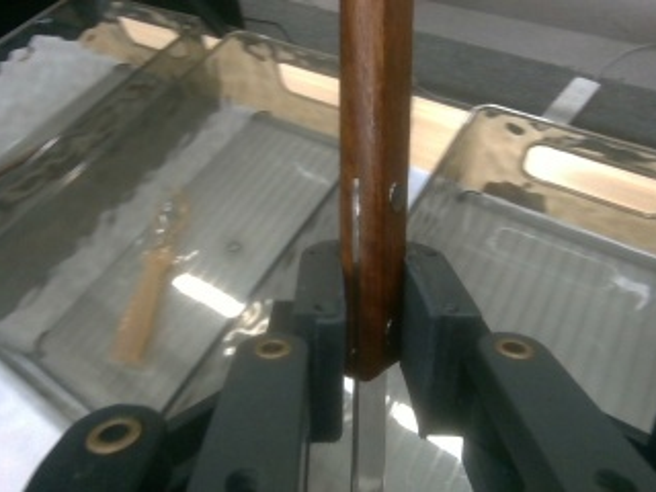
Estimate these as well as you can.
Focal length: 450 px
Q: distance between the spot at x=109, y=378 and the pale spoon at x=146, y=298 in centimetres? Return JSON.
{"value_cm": 5}
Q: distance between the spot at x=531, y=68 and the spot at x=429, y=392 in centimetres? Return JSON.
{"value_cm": 152}
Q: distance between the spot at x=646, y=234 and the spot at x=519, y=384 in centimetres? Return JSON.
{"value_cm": 27}
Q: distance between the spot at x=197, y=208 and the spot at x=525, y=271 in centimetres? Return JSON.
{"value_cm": 24}
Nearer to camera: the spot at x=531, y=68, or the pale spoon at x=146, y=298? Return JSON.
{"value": "pale spoon at x=146, y=298"}
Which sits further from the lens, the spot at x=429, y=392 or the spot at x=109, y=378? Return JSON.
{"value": "spot at x=109, y=378"}
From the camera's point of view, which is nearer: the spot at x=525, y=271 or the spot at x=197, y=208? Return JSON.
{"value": "spot at x=525, y=271"}
